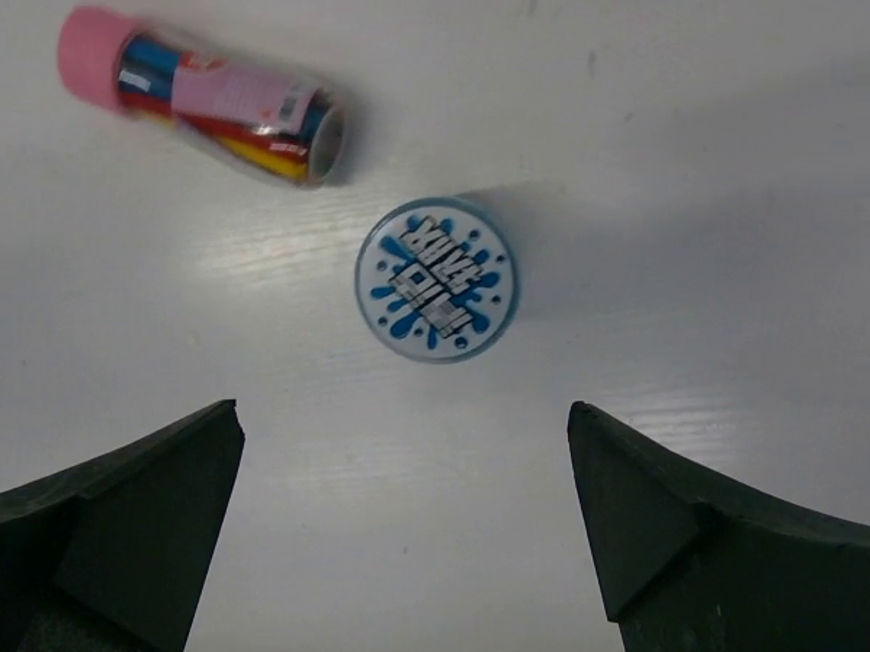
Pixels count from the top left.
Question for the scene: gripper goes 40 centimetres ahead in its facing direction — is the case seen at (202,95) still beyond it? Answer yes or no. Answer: no
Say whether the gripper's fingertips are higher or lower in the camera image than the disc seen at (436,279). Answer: The gripper's fingertips are lower in the camera image.
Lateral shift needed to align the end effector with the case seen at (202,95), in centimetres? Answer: About 8.8 centimetres left, I think.
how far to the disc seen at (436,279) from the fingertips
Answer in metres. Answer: About 0.078 metres straight-line.
